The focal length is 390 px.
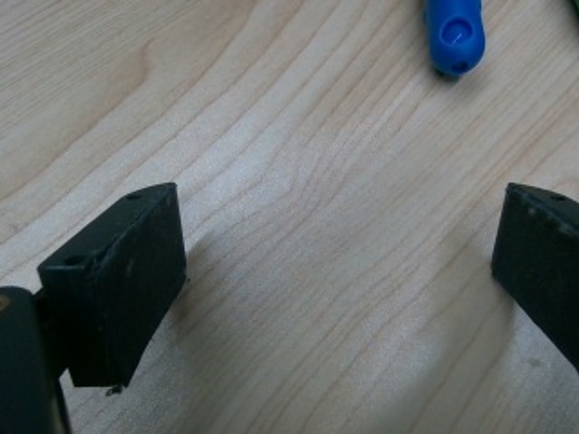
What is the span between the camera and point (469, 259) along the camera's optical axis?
3.90 inches

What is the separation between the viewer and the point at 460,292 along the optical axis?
0.096 metres

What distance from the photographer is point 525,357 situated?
0.089 meters

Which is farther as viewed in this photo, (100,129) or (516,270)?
(100,129)

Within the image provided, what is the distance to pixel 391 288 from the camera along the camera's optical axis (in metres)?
0.097

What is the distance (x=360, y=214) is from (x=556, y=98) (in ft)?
0.248

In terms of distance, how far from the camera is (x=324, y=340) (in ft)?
0.304

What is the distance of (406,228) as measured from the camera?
0.103 meters

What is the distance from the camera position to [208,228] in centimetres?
10.6

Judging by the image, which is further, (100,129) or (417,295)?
(100,129)

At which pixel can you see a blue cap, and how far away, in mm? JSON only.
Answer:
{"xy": [453, 31], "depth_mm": 113}

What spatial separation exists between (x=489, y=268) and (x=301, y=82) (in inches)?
3.10

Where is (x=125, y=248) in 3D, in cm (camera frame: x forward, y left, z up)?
(6.4, 2.6, -0.5)

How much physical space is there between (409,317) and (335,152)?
5.0 centimetres

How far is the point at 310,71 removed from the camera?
0.417 ft

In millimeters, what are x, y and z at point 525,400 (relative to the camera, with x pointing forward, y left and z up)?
(85, -53, -41)

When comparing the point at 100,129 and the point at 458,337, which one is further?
the point at 100,129

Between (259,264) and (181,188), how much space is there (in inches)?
1.25
